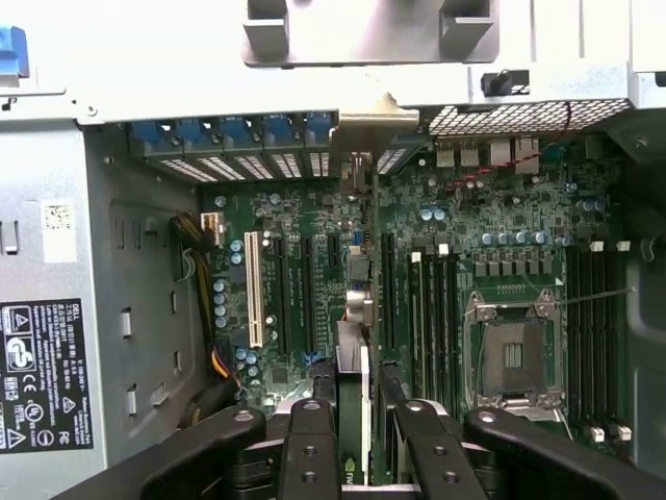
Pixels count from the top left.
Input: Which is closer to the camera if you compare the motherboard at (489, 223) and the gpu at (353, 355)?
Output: the gpu
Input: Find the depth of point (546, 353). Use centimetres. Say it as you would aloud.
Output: thirty-two centimetres
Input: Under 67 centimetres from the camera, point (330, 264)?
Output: yes
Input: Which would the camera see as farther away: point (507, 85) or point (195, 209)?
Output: point (195, 209)
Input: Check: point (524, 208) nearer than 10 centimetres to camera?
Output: no
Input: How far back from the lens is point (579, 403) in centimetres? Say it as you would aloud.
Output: thirty-two centimetres
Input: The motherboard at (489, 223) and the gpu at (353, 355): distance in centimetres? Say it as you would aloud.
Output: twenty-two centimetres
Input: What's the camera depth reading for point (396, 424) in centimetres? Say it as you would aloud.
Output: ten centimetres
